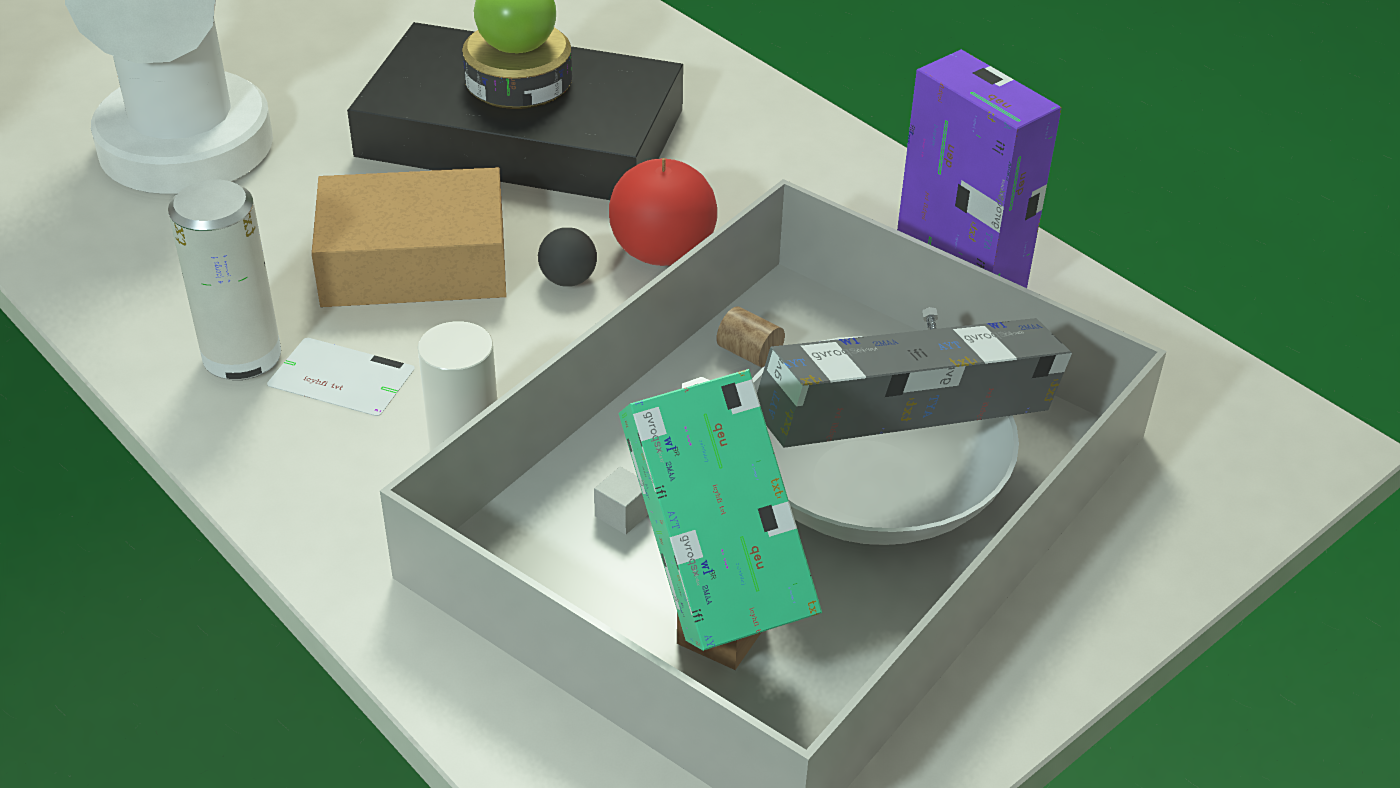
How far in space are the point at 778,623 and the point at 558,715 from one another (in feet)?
0.496

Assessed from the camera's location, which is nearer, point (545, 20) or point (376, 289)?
point (376, 289)

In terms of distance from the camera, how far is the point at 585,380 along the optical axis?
111.0cm

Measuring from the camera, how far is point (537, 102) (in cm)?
133.2

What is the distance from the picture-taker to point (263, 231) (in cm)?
128.7

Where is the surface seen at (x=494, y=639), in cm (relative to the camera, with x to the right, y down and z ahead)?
(-11.9, 14.2, 99.4)

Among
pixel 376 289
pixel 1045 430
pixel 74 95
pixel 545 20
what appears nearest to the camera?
pixel 1045 430

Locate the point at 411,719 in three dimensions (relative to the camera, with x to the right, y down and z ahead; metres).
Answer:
(-0.161, 0.182, 0.957)

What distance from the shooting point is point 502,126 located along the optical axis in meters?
1.318

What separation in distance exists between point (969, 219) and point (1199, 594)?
30.9 centimetres

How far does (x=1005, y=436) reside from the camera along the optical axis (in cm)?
107.5

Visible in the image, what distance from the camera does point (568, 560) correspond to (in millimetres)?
1044

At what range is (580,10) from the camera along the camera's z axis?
1.540 meters

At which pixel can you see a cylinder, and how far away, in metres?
[748, 335], 1.164 metres

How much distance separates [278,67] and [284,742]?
2.748 ft

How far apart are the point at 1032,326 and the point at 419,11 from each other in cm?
71.4

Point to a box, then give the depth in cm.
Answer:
[526, 143], 130.9 cm

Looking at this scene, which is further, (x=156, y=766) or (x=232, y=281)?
(x=156, y=766)

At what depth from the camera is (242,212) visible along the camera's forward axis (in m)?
1.084
